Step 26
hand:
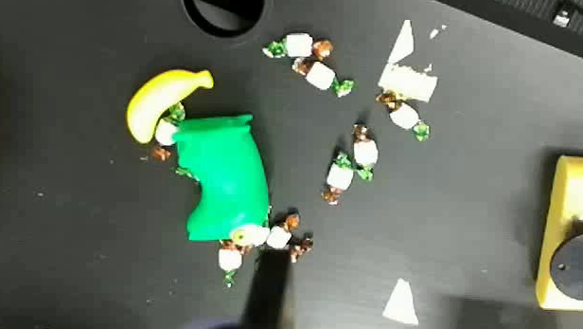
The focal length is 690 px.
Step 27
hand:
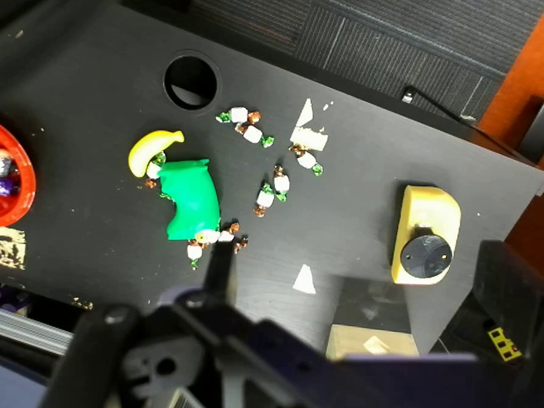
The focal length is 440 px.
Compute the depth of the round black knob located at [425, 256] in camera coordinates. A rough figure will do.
621 mm.
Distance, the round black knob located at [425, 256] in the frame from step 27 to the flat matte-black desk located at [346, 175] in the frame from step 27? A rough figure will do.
161 mm.
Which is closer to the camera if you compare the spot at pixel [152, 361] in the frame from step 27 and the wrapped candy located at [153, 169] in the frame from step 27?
The spot at pixel [152, 361] in the frame from step 27.
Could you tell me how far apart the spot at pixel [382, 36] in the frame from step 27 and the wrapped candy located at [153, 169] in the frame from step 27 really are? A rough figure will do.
933 mm.
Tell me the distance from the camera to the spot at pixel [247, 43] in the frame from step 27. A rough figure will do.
632 mm.
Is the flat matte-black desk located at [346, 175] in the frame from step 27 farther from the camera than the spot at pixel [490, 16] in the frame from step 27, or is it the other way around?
The spot at pixel [490, 16] in the frame from step 27.
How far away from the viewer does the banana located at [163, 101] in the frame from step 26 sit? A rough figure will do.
652 mm.
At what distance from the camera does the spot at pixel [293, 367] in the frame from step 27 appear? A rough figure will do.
84 mm.
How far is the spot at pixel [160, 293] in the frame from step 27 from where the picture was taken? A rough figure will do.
761 mm.
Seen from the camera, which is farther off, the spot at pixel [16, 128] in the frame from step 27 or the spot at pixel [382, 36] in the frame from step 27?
The spot at pixel [382, 36] in the frame from step 27.
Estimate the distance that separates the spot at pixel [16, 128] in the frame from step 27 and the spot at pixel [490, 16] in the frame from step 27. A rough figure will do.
1252 mm.
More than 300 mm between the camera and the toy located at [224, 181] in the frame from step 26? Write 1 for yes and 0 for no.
1
